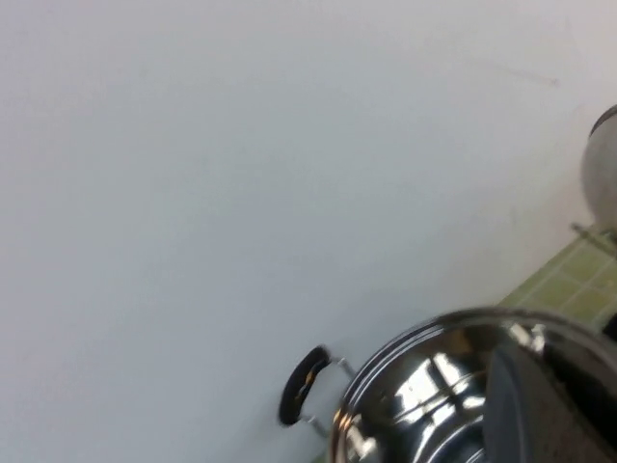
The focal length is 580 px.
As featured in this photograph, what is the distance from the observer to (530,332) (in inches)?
18.88

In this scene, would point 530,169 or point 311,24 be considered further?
point 530,169

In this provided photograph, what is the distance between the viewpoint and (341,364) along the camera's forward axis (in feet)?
1.988

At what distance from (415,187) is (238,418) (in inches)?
11.14

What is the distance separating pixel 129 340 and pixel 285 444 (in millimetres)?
219

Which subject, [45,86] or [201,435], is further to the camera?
[201,435]

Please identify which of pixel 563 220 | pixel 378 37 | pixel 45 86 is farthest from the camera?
pixel 563 220

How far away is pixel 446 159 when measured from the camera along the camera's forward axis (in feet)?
1.892

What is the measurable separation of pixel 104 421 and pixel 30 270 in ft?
0.494

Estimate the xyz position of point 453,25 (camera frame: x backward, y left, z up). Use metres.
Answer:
(-0.535, -0.136, 0.195)

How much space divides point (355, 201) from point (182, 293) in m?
0.180

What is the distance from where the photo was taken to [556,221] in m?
0.660

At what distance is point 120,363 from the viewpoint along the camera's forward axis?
19.12 inches

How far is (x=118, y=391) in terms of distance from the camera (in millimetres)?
493

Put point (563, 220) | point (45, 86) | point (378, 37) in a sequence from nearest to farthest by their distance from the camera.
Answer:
1. point (45, 86)
2. point (378, 37)
3. point (563, 220)

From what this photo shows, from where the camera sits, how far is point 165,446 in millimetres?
535

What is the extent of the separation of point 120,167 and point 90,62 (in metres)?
0.075

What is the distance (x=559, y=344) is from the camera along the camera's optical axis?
46.0cm

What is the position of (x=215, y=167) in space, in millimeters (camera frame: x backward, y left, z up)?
(-467, 72, 58)

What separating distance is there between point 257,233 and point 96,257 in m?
0.135

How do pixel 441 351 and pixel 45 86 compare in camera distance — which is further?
pixel 441 351

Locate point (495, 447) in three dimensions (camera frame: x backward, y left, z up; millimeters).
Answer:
(-107, -35, -38)

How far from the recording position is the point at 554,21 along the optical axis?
0.583 m
